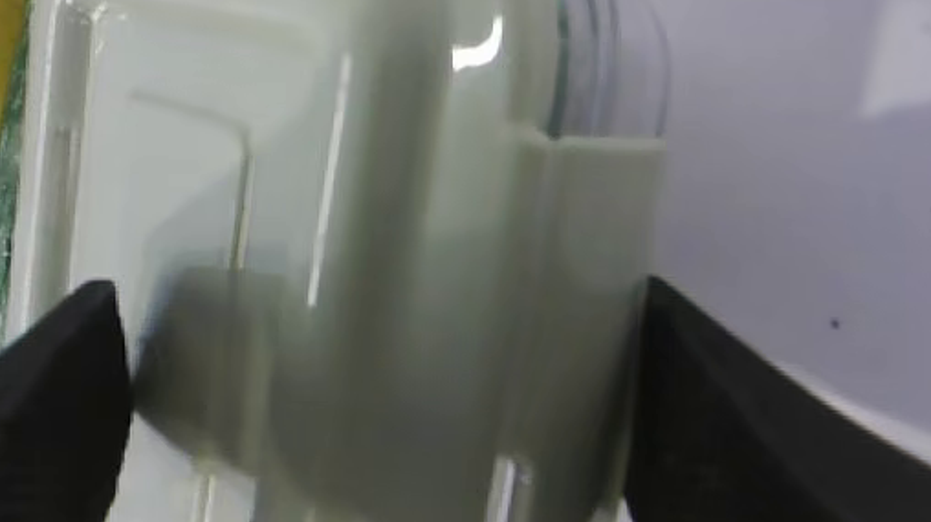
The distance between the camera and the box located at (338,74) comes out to 91 millimeters.
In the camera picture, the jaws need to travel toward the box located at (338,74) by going up.
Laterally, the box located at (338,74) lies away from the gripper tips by 3 millimeters left.
